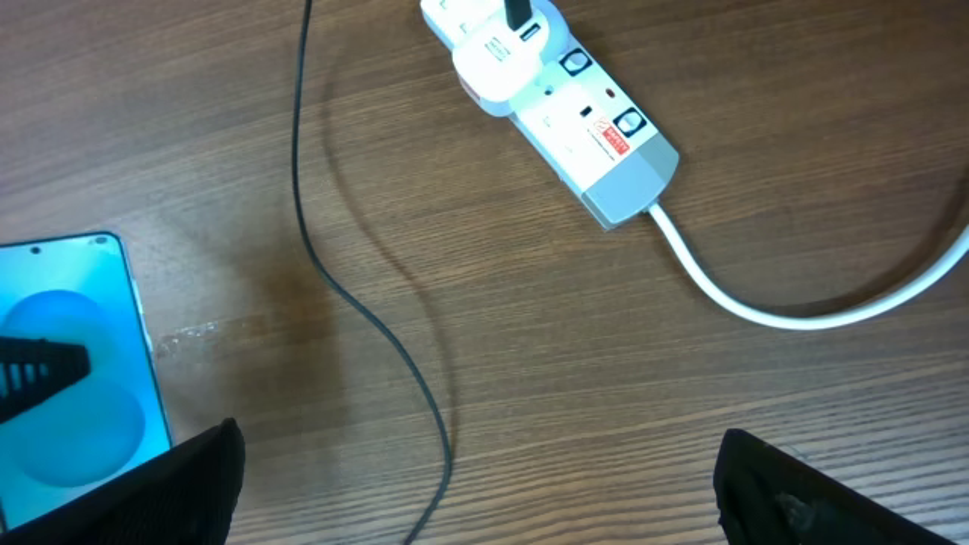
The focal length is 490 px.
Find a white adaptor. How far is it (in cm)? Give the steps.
Location: (533, 76)
Endpoints: (514, 122), (591, 58)
Size in pixels = √((591 − 514)² + (122 − 58)²) = 100 px
Physical size ≈ 6.7 cm
Distance = focal length × physical size ÷ size in pixels = 490 × 6.7 ÷ 100 = 32.8 cm
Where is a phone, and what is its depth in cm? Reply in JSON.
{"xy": [82, 438], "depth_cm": 23.7}
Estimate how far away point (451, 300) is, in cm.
34.5
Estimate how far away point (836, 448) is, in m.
0.316
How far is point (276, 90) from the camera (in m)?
0.369
